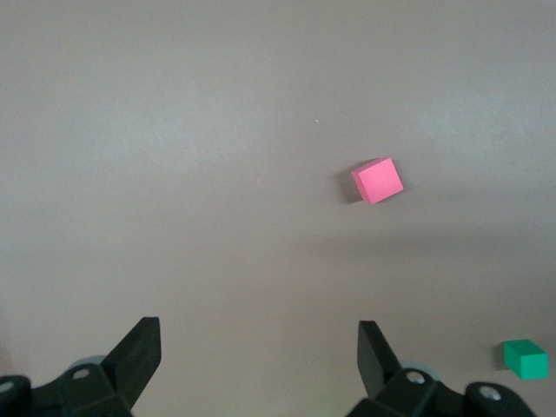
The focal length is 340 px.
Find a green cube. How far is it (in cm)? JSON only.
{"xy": [526, 358], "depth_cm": 61.9}
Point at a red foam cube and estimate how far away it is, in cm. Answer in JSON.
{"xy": [377, 178], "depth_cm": 56.2}
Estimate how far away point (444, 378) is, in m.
0.684
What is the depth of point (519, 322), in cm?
66.3
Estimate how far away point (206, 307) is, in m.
0.668
